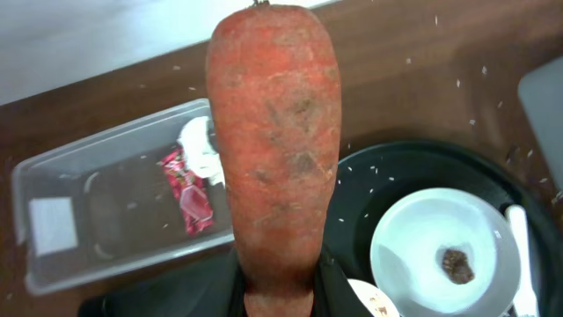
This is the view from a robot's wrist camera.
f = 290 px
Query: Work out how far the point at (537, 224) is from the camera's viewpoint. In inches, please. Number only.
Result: 14.7
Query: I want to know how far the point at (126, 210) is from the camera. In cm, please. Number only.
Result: 48.0
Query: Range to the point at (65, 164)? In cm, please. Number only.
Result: 44.8
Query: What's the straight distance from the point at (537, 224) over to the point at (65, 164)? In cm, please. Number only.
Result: 69.0
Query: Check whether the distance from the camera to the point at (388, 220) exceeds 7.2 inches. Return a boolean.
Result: true
